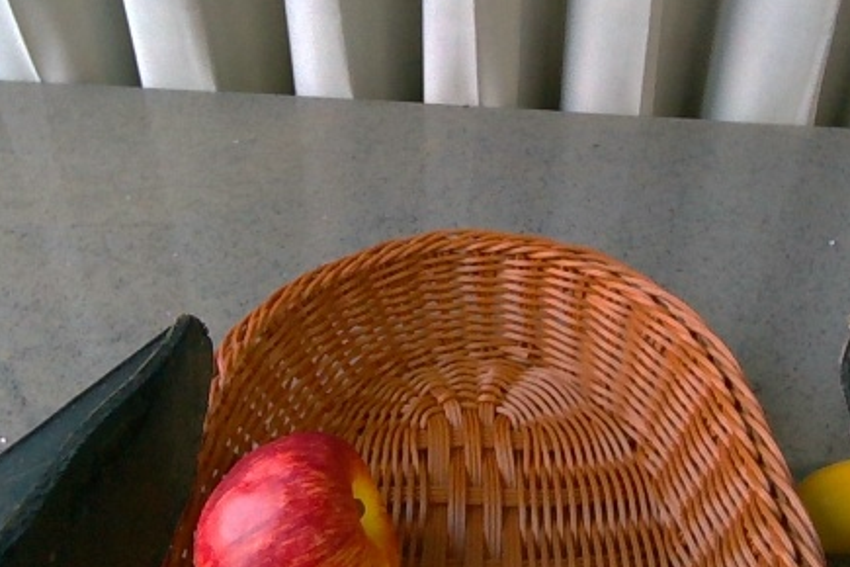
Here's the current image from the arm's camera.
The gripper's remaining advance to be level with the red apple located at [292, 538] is 0.080 meters.
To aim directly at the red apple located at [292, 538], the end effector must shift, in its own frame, down.
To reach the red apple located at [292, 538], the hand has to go left.
